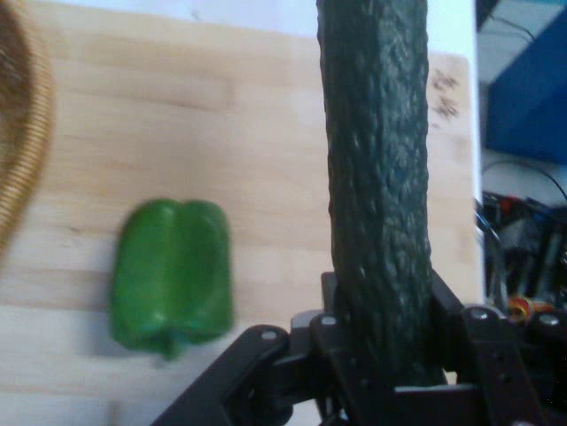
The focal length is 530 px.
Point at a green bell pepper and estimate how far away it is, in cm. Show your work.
Location: (174, 272)
Edges: (171, 200), (171, 359)
Size in pixels = 359 - 200 = 159 px
Actual size: about 8.7 cm
Depth = focal length * actual size / size in pixels = 530 * 8.7 / 159 = 29.0 cm
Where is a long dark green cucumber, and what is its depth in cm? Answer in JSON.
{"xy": [378, 177], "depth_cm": 14.8}
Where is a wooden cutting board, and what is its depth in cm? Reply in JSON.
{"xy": [265, 116], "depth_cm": 37.5}
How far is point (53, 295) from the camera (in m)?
0.318
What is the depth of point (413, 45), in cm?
14.9
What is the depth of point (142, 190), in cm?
34.5
